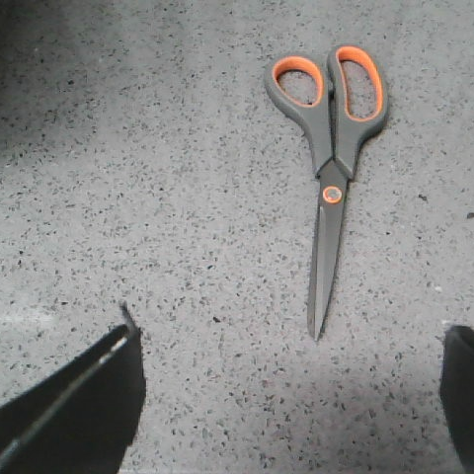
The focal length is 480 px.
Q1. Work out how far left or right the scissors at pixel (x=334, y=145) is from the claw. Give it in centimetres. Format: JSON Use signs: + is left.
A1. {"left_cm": -2.3}

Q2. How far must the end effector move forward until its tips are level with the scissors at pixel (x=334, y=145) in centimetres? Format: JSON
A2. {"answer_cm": 18.9}

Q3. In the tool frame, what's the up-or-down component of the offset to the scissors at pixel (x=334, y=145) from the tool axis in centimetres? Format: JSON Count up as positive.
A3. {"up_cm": 1.5}

